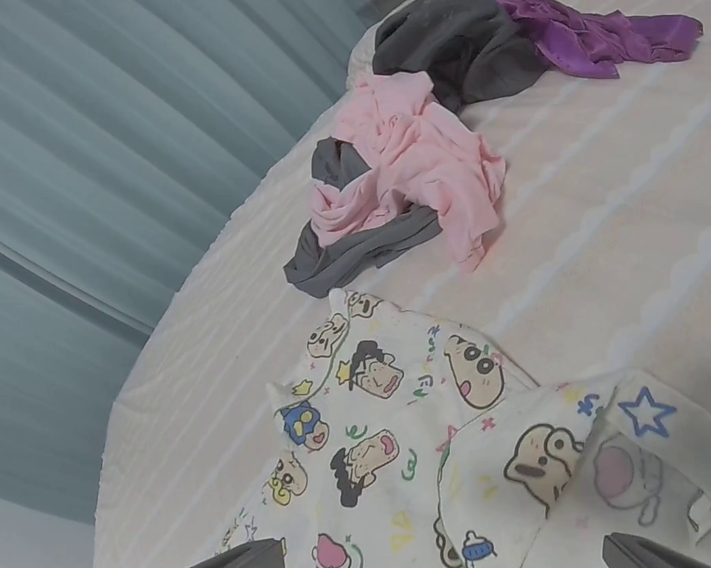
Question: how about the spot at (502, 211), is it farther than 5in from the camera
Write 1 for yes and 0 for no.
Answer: 1

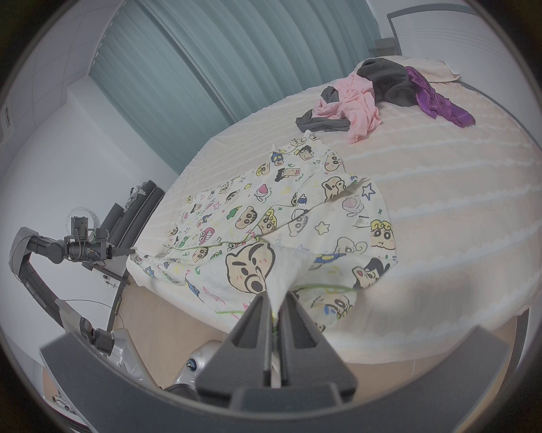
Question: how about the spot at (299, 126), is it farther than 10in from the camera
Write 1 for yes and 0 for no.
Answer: 1

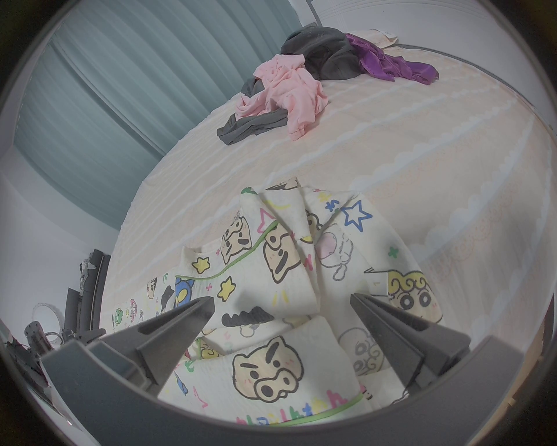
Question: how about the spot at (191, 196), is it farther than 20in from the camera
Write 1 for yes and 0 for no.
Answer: 0

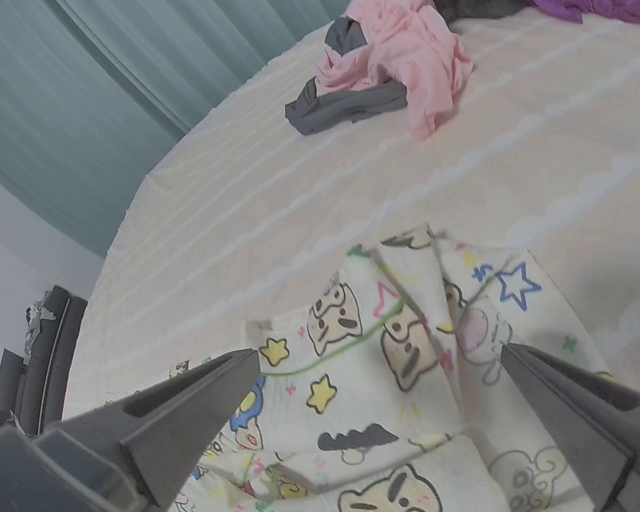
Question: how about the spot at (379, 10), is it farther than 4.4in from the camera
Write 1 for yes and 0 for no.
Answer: 1

